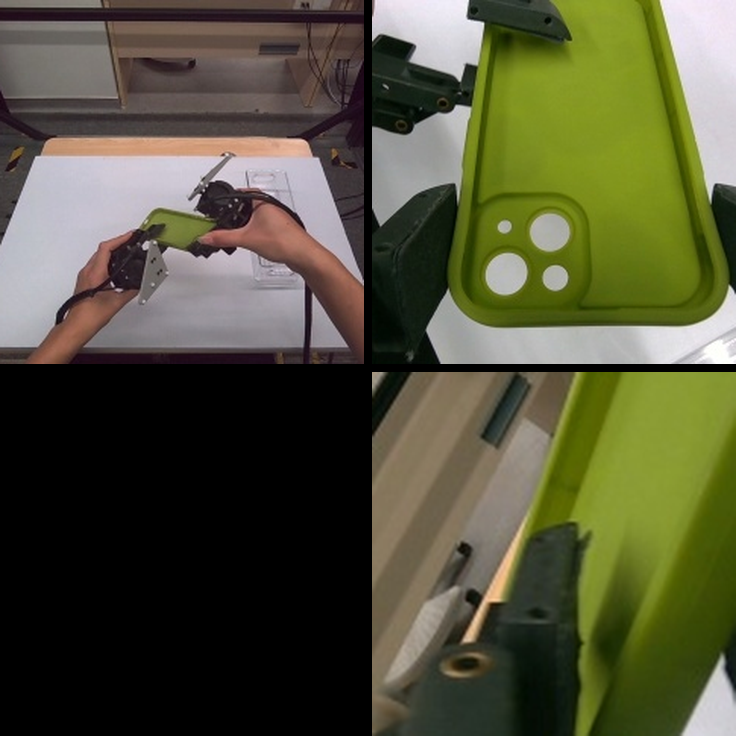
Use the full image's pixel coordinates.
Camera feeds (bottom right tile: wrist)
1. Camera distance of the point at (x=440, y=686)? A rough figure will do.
Maybe 0.07 meters.
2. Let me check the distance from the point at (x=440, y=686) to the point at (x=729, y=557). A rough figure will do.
It comes to 0.04 meters.
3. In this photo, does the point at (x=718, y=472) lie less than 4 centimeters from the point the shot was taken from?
no
